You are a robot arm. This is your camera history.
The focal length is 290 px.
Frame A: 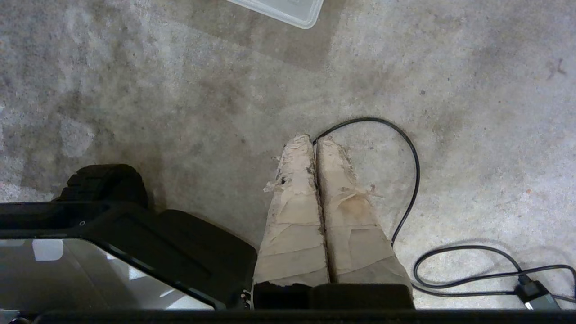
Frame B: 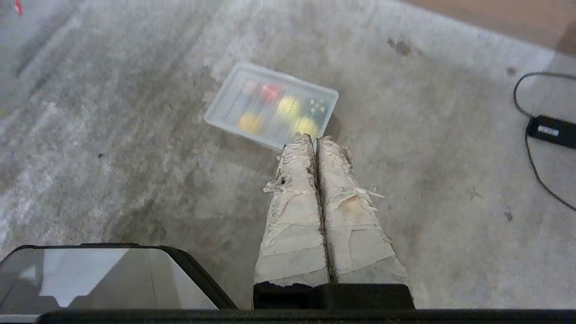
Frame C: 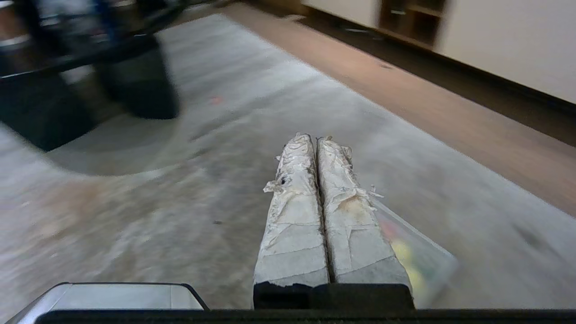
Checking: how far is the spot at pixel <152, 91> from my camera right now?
About 112.0 cm

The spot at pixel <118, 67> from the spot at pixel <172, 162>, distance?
About 39.9 cm

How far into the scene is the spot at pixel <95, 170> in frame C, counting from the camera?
About 104.3 cm

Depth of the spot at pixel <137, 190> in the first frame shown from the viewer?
About 48.6 cm

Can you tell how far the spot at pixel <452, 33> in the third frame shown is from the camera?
About 115.6 cm

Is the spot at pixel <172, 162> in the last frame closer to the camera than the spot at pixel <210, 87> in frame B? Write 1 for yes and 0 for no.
0

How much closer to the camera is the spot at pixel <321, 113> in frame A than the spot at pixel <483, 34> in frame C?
60.7 cm

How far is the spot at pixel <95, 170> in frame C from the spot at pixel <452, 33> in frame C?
About 147.6 cm

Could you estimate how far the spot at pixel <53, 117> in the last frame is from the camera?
About 107.8 cm

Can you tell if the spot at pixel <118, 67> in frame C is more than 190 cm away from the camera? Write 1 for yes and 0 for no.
0

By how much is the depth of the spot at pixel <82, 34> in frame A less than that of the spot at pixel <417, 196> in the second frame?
20.3 cm

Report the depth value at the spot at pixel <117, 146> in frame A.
About 50.0 cm

